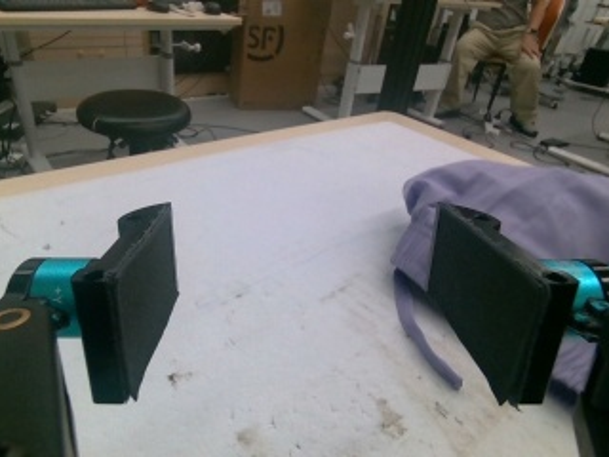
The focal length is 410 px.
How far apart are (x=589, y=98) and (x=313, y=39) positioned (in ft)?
9.834

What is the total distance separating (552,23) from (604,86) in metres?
1.337

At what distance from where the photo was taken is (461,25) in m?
2.751

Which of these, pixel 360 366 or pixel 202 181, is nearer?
pixel 360 366

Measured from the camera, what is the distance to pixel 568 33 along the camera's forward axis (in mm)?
4063

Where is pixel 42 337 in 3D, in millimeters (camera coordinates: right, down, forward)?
(-40, 17, 59)

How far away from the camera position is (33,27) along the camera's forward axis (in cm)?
105.1

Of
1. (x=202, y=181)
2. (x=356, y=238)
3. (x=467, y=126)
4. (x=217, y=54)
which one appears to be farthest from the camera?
(x=467, y=126)

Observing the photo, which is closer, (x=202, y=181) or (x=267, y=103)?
(x=202, y=181)

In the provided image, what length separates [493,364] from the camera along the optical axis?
8.6cm

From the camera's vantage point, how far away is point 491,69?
3235mm

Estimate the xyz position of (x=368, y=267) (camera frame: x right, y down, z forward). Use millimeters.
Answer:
(49, 30, 329)

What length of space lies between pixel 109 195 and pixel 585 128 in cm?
361.4

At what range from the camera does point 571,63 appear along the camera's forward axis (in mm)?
4094

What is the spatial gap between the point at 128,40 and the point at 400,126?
197.1 centimetres

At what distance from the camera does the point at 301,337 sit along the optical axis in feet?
0.845

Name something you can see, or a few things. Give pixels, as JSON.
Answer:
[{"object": "garment", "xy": [531, 202]}]

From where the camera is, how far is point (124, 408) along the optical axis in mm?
199
